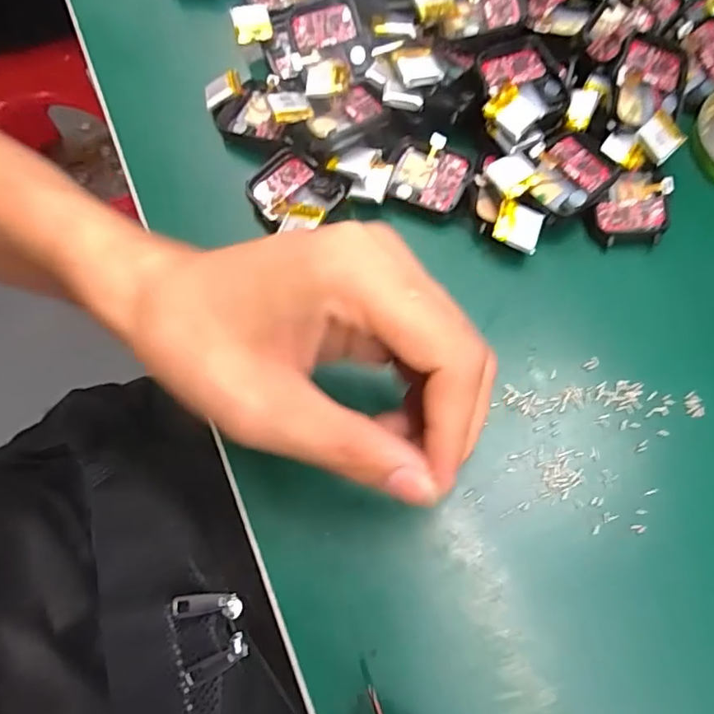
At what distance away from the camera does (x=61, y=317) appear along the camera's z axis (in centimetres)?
75.6

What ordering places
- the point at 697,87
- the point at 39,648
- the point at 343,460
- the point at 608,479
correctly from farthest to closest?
the point at 39,648 → the point at 697,87 → the point at 608,479 → the point at 343,460

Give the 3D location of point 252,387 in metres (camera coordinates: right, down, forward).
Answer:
(-0.028, 0.010, 0.151)

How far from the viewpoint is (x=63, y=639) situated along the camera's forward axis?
0.322 metres

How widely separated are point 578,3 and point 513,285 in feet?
0.471

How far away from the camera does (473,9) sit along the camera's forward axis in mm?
270

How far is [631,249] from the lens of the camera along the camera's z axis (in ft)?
0.815

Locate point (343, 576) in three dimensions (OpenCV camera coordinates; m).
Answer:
(-0.005, 0.093, 0.214)

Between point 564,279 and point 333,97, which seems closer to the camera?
point 564,279

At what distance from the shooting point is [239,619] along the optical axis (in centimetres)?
30.0

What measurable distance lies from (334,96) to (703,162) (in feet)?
0.623

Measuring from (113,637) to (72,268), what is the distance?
24.6cm

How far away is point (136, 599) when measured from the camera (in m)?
0.327

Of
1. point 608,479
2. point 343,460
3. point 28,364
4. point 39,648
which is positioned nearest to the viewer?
point 343,460

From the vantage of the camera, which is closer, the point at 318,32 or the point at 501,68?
the point at 501,68

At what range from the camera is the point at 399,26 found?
0.279 meters

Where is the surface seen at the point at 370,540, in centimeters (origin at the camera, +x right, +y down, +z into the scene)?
(0.7, 8.0, 21.8)

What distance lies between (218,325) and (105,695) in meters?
0.292

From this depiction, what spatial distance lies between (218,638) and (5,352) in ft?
1.958

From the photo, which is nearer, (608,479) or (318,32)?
(608,479)

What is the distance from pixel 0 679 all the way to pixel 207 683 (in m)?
0.103

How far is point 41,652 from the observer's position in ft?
1.011

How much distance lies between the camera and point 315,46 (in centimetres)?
28.4
